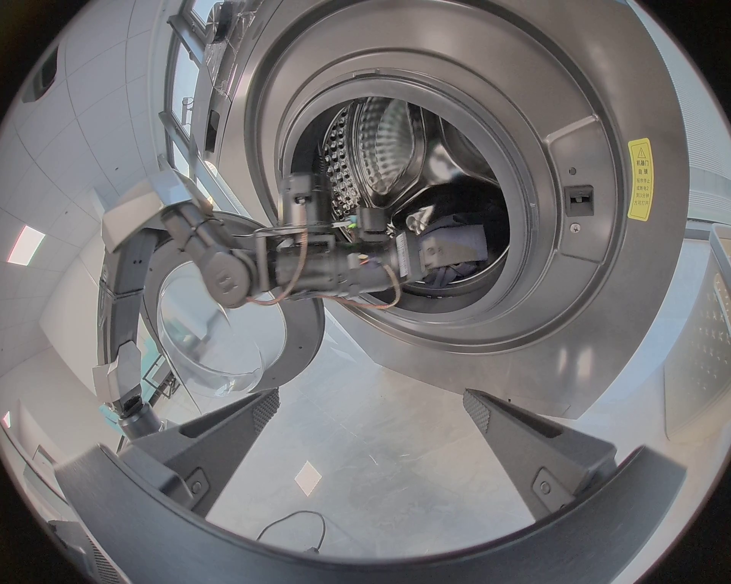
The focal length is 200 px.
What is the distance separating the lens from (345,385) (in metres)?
0.686

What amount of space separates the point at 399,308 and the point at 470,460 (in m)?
0.385

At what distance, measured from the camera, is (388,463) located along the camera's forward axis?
0.403 meters

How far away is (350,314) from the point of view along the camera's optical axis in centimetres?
45.1

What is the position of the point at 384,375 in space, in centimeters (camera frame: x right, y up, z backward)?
(6.0, -28.2, -63.7)

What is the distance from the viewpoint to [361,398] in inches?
23.91

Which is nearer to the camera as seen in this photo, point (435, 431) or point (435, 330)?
point (435, 330)

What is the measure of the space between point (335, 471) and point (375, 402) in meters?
0.242

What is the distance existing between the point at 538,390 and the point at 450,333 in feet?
0.644

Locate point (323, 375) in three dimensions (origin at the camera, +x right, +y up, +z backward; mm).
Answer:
(-181, -353, -785)

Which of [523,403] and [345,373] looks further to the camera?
[345,373]

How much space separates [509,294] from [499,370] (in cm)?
17.0

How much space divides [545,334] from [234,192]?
578mm

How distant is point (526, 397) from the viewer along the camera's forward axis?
0.929ft

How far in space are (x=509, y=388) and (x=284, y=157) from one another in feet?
1.686

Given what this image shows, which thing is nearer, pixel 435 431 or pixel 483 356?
pixel 483 356

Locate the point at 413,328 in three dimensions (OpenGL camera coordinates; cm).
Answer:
(8.2, -6.6, -34.3)

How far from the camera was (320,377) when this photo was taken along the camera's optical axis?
784 millimetres

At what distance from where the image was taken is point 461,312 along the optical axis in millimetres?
250

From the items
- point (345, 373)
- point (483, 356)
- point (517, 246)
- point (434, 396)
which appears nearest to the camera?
point (517, 246)

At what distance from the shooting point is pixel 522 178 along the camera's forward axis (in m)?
0.104

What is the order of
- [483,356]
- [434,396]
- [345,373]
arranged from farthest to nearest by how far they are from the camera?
[345,373], [434,396], [483,356]

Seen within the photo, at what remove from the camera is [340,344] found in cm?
89.0
